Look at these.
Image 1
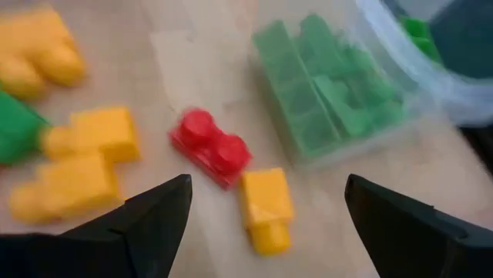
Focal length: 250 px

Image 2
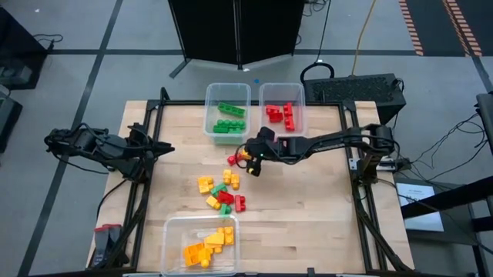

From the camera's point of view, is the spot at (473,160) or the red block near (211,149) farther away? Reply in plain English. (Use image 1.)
My answer is the spot at (473,160).

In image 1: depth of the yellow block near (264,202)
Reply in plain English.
It's roughly 164mm from the lens.

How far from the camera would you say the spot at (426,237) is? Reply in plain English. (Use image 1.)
It's 65mm away.

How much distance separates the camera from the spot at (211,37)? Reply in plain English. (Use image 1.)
I'd estimate 242mm.

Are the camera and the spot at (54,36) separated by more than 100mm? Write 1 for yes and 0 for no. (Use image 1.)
1

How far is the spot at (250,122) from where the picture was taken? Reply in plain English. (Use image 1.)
Looks like 216mm.

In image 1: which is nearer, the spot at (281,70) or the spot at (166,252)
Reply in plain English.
The spot at (166,252) is closest.

